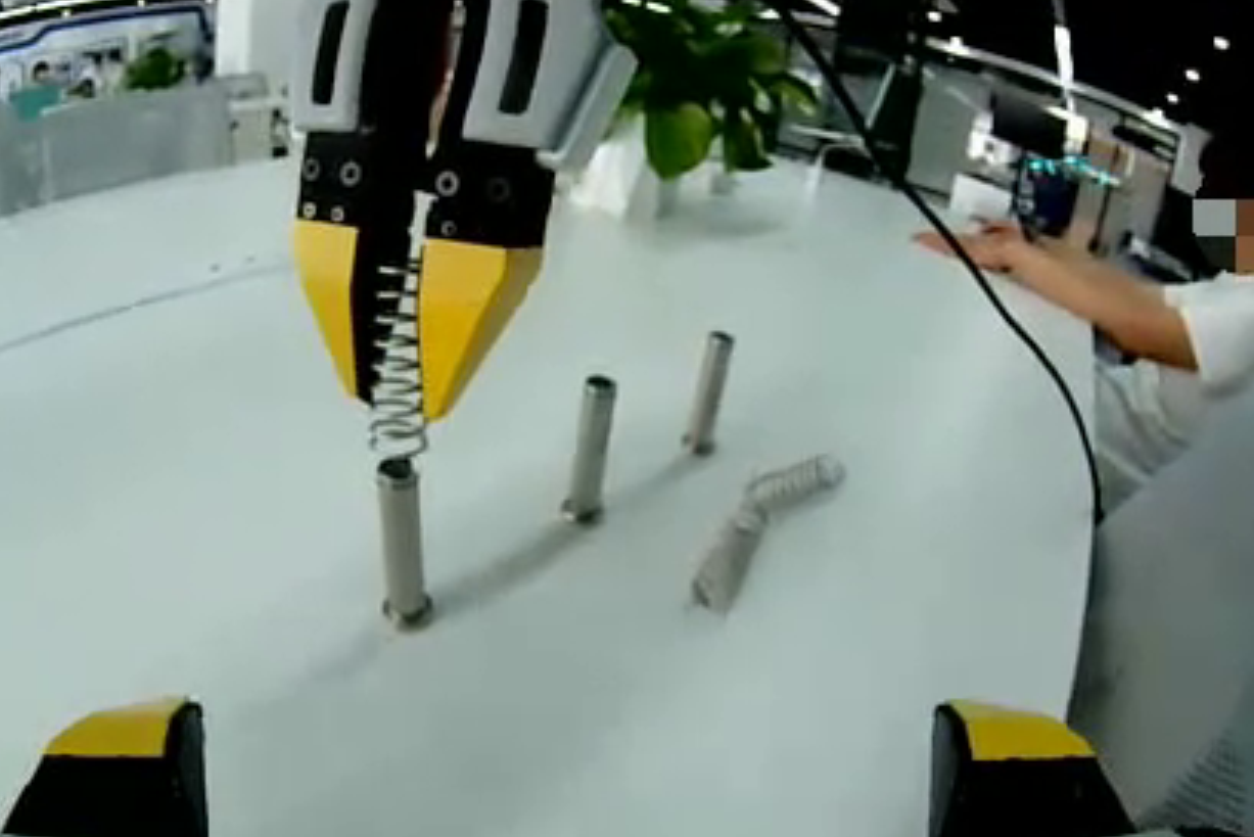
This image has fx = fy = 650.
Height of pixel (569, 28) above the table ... 0.168 m
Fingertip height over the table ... 0.048 m
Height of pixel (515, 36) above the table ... 0.166 m
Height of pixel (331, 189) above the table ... 0.129 m
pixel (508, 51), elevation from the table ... 0.162 m
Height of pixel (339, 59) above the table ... 0.160 m
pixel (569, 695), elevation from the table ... 0.000 m
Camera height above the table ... 0.158 m
